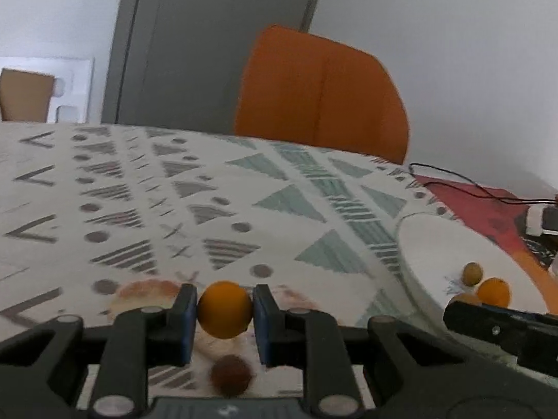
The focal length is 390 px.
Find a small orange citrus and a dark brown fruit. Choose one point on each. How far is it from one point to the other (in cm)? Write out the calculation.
Small orange citrus: at (225, 309), depth ≈ 13.5 cm
Dark brown fruit: at (230, 376), depth ≈ 20.0 cm
Offset in the image plane ≈ 5.9 cm
Depth offset = 20.0 - 13.5 = 6.5 cm
Straight-line distance = √(offset in the image plane² + depth offset²) = √(5.9² + 6.5²) = 8.8 cm
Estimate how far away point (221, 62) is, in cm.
167.5
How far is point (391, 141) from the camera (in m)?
0.872
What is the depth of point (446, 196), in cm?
60.5
